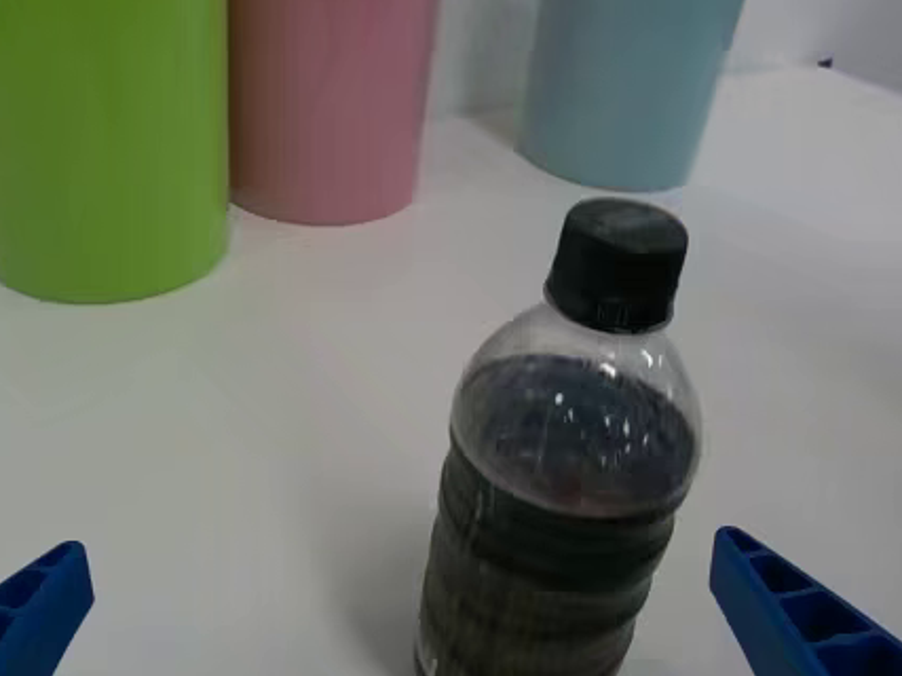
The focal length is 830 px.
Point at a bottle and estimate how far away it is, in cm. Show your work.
Pixel: (560, 512)
Edge pixels: (444, 459), (682, 499)
Apparent size = sqrt((682 - 444)^2 + (499 - 459)^2) = 241 px
Real size: about 6.4 cm
Depth = focal length * real size / apparent size = 830 * 6.4 / 241 = 22.0 cm
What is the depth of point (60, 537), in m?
0.326
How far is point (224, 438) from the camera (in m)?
0.383
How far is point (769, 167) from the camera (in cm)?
73.6
